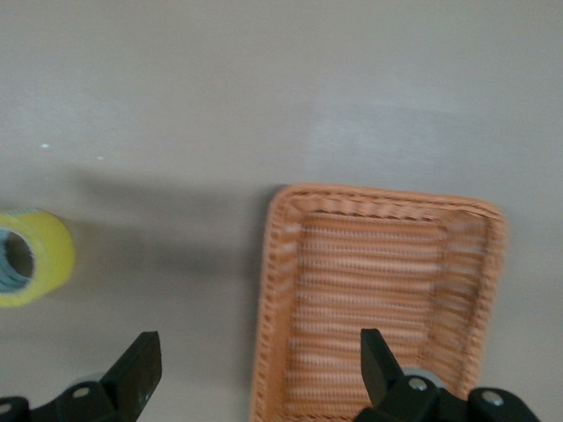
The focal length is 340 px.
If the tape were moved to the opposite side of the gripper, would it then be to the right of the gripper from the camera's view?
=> Yes.
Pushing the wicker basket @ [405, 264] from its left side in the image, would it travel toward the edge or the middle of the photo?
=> The edge.
